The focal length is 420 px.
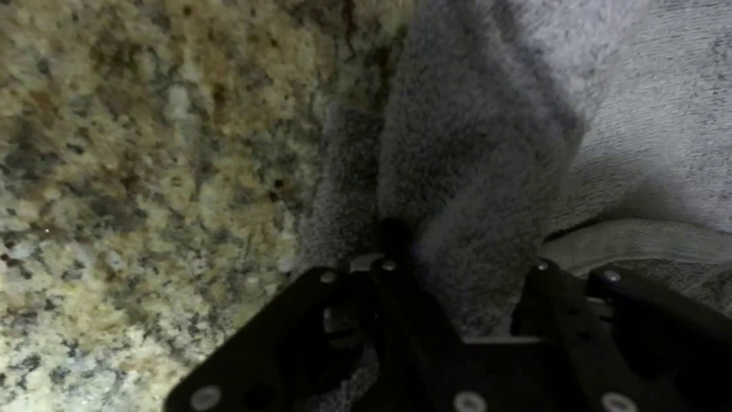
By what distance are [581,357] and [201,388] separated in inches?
2.84

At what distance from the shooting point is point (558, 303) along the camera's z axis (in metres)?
0.099

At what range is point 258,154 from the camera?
0.509ft

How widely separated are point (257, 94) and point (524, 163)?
93mm

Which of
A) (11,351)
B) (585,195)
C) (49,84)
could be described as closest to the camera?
(49,84)

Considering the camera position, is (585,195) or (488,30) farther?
(585,195)

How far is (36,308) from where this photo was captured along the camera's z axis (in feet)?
0.485

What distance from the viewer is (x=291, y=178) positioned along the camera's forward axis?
163 mm

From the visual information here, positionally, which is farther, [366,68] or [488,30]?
[366,68]

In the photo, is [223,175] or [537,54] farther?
[223,175]

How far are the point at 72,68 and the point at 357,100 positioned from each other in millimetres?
91

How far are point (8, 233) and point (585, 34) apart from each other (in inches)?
7.53

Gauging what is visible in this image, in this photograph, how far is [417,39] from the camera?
0.139m

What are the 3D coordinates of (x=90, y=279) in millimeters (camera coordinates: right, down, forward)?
(-100, 26, 150)

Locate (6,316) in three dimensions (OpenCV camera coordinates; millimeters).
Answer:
(-126, 38, 146)

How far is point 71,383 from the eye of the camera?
0.162 metres

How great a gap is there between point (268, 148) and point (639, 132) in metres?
0.161

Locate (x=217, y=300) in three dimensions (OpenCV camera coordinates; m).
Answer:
(-0.062, 0.038, 0.171)

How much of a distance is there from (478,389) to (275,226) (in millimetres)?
114

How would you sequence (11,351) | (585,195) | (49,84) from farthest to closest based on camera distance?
1. (585,195)
2. (11,351)
3. (49,84)

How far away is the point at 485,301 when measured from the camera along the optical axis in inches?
5.22

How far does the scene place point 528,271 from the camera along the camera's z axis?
12.5 cm

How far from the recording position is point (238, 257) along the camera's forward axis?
167 mm
